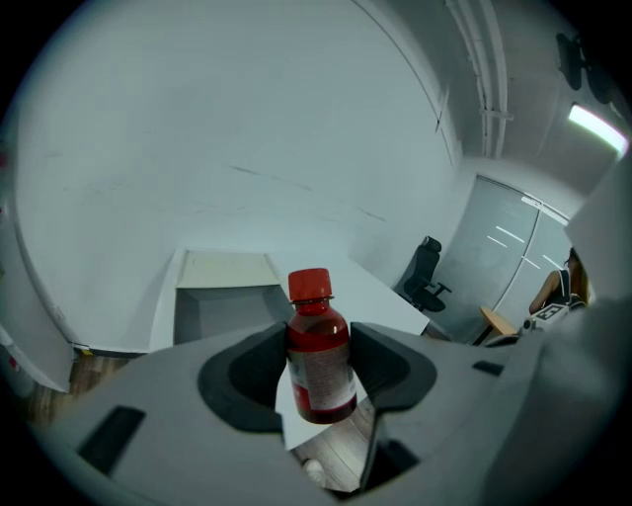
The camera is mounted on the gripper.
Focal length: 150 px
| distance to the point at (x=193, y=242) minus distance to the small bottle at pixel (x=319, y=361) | 33.6 cm |
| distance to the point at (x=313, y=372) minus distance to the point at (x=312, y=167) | -45.9 cm |
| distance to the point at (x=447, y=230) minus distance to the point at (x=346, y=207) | 102.3 cm |
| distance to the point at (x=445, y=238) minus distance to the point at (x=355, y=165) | 114.0 cm |
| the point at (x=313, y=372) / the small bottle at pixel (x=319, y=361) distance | 0.9 cm |
